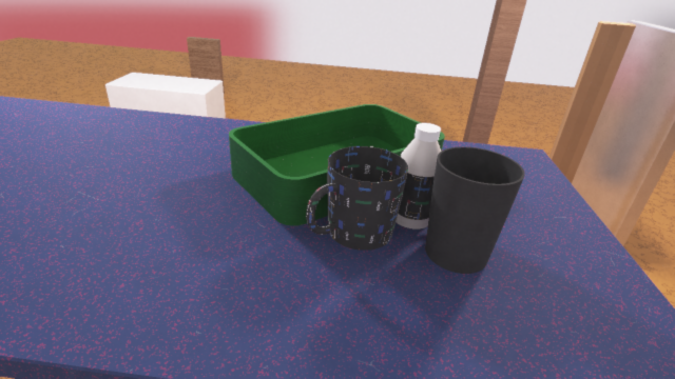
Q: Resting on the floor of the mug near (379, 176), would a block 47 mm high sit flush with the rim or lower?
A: yep
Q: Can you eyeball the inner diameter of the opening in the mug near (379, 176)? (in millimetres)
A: 96 mm
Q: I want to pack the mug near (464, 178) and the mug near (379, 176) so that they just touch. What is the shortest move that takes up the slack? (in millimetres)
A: 31 mm
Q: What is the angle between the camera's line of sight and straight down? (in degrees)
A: 60 deg
